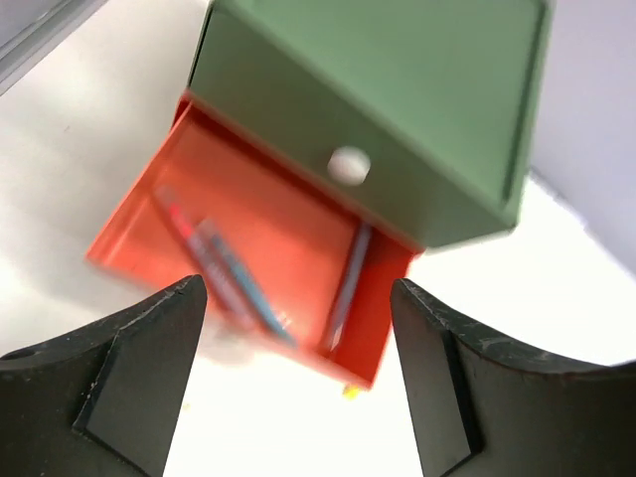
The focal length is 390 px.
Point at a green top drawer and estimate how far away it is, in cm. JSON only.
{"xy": [424, 84], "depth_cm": 19.9}
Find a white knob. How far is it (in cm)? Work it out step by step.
Location: (350, 164)
Opposite edges: (331, 156), (366, 174)
Apparent span = sqrt((366 - 331)^2 + (174 - 156)^2) = 39 px
Actual span ≈ 2.1 cm
Distance = focal length * actual span / apparent span = 390 * 2.1 / 39 = 21.0 cm
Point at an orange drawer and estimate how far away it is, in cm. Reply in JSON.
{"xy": [290, 233], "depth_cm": 30.7}
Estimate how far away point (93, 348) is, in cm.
7.9
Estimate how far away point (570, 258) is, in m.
0.608
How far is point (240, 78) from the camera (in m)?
0.189
